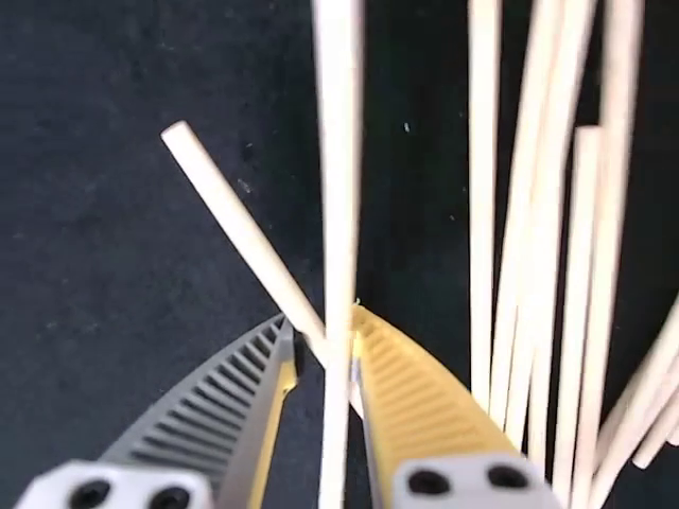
| straight-line distance the point at (596, 376) to the point at (606, 402) (centimetres) | 1.5 |
| camera depth of the point at (502, 106) (centimetres) | 11.6 |
| the point at (455, 98) distance from lens (centimetres) | 11.5 |
